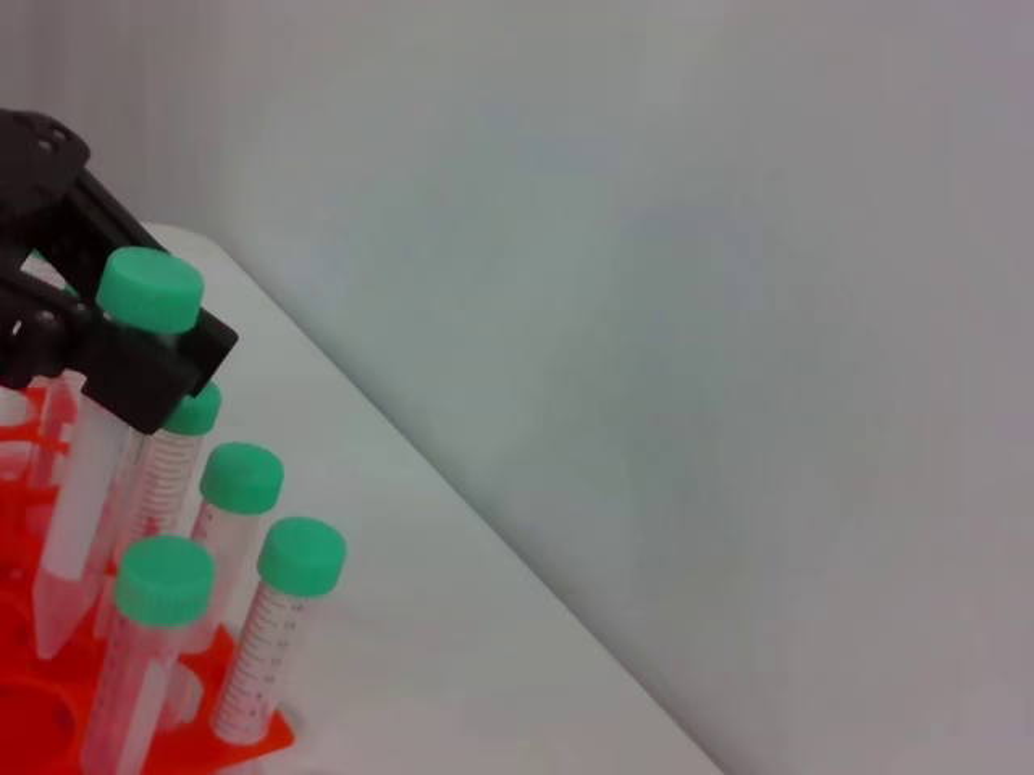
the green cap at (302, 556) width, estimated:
2.2 centimeters
